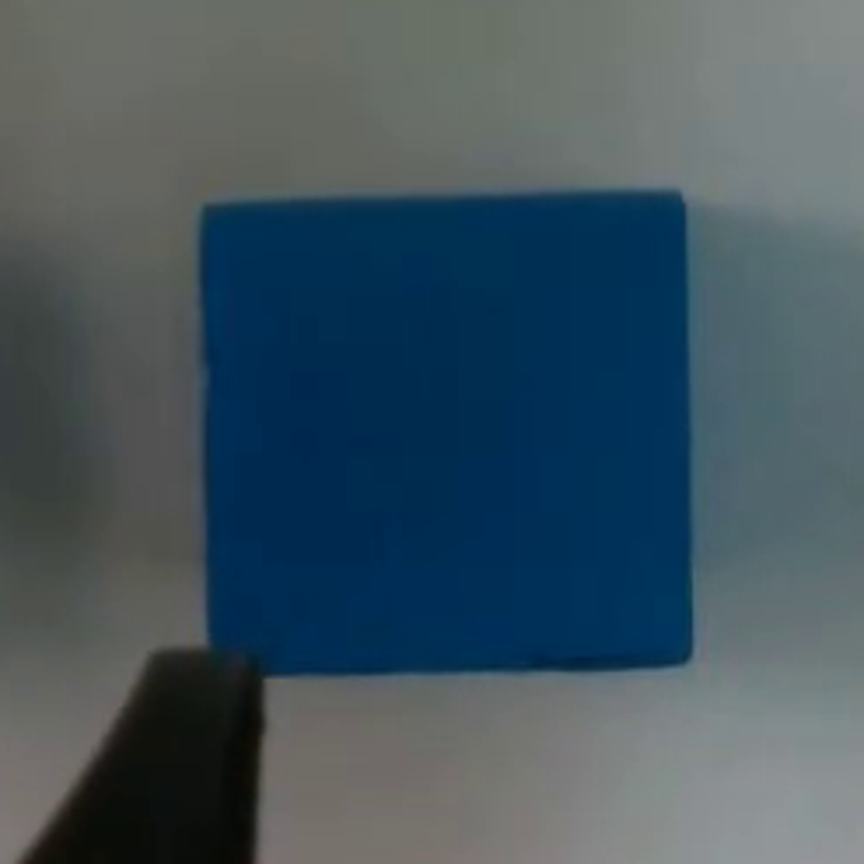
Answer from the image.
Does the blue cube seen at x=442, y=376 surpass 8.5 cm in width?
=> No.
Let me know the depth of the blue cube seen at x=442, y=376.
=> About 21.7 cm.
